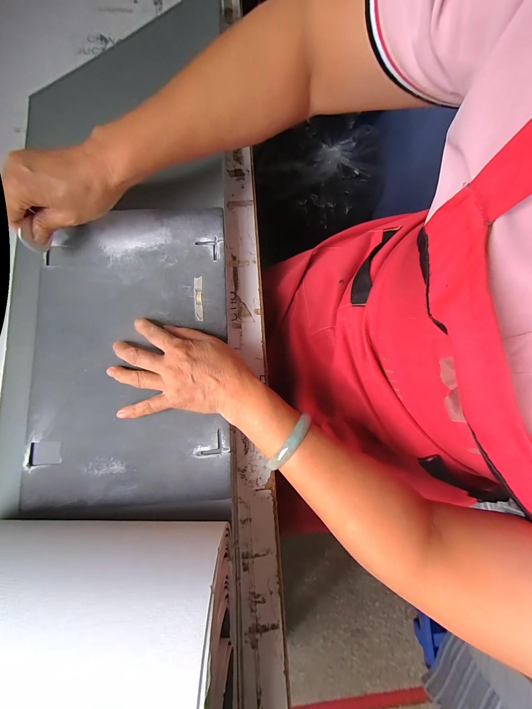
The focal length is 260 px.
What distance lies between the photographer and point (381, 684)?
909 millimetres

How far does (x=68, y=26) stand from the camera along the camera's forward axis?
40.4 centimetres

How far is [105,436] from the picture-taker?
0.292 metres

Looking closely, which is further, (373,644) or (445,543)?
(373,644)

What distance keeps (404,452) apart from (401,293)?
19.2 centimetres

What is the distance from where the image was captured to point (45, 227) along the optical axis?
0.282 meters

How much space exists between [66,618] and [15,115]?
922 mm

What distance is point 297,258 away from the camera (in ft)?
1.435

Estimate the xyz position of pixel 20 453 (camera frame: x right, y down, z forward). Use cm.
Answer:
(-26.7, 10.8, 28.3)

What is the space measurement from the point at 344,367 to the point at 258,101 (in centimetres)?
29.5

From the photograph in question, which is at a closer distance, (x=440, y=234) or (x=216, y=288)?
(x=440, y=234)

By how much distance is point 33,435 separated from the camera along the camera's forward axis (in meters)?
0.288

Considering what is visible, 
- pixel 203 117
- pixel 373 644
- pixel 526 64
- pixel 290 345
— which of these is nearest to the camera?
pixel 526 64

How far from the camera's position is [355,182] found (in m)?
0.712

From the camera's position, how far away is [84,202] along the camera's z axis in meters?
0.260

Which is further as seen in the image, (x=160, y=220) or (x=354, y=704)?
(x=354, y=704)

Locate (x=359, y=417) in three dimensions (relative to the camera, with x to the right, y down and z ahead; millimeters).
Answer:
(125, 85, 346)

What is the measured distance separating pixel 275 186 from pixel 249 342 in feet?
1.888

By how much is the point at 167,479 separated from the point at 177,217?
31.9cm

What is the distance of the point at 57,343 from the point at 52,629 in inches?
25.81

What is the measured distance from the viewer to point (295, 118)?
0.273 m

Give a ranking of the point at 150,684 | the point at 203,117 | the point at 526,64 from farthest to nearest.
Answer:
the point at 150,684 > the point at 203,117 > the point at 526,64

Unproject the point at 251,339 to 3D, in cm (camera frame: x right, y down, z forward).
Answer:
(-1.9, -2.0, 35.6)
